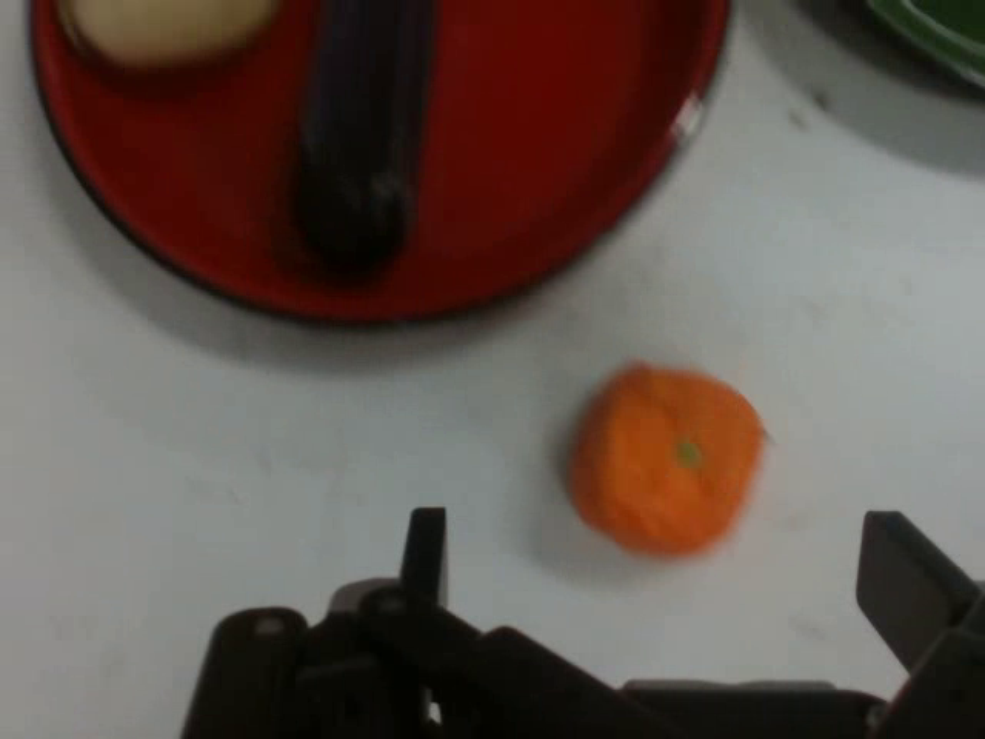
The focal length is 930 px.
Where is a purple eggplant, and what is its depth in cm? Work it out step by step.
Pixel: (363, 133)
Edge pixels: (298, 128), (421, 141)
Apparent size = √((421 - 298)² + (141 - 128)²) = 124 px
Actual size ≈ 4.1 cm
Depth = focal length × actual size / apparent size = 930 × 4.1 / 124 = 30.7 cm
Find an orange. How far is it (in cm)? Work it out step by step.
Pixel: (667, 458)
Edge pixels: (628, 550), (695, 373)
Apparent size = √((695 - 628)² + (550 - 373)²) = 189 px
Actual size ≈ 5.9 cm
Depth = focal length × actual size / apparent size = 930 × 5.9 / 189 = 29.0 cm
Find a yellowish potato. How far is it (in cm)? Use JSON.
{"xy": [154, 23], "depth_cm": 31.6}
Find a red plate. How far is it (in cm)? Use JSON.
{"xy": [539, 170], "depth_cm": 33.5}
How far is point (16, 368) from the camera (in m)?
0.340
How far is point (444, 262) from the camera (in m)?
0.326
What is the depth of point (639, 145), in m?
0.319
